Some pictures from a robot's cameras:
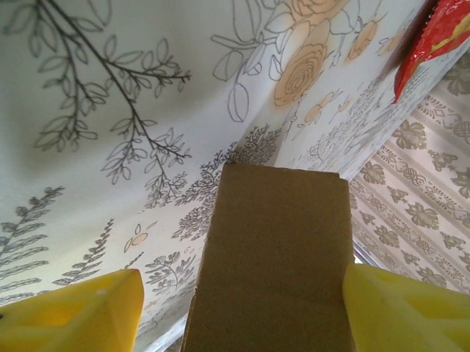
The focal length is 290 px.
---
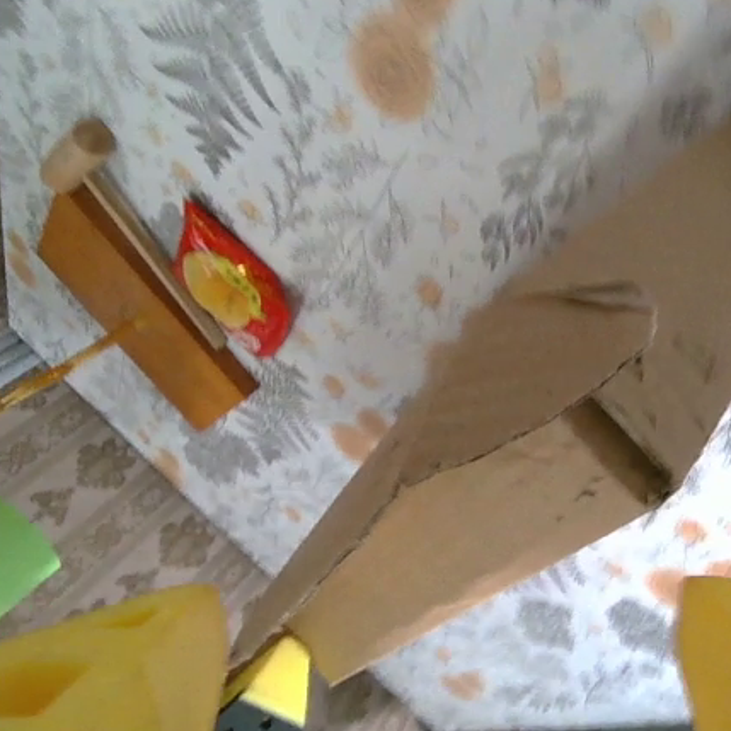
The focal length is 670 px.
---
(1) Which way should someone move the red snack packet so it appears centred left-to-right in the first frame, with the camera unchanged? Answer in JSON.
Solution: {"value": "left"}
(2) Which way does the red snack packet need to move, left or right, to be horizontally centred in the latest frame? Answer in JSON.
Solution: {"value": "right"}
